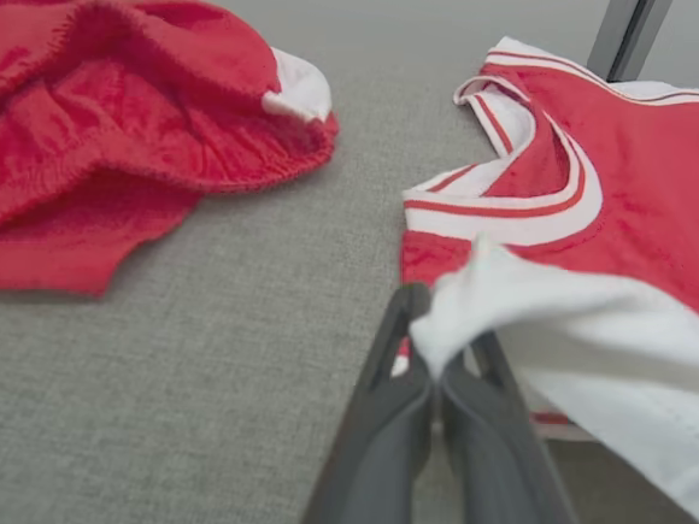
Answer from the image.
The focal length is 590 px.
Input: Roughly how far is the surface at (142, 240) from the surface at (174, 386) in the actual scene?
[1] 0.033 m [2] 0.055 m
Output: [2] 0.055 m
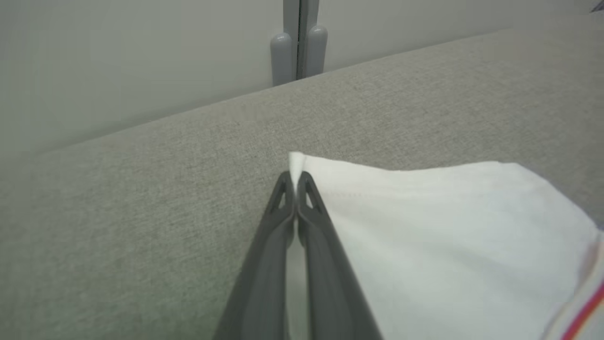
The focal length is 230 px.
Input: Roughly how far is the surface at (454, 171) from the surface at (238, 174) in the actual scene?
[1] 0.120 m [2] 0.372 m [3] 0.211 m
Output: [1] 0.120 m
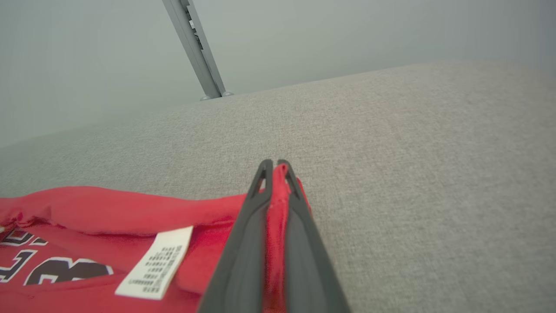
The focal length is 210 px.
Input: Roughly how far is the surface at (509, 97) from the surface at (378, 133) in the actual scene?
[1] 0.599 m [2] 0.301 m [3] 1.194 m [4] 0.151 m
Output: [4] 0.151 m
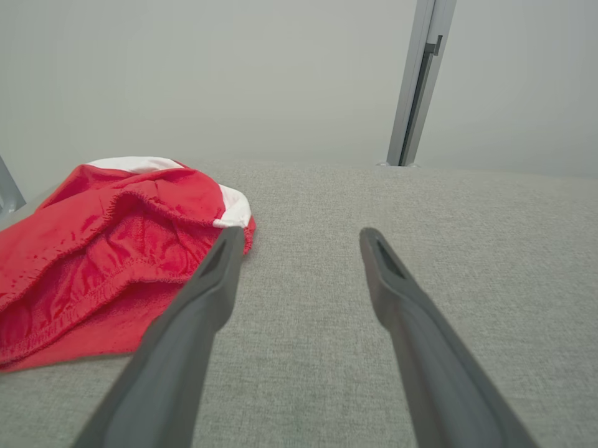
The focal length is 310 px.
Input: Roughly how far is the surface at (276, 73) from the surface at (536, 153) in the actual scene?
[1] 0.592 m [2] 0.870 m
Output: [1] 0.592 m
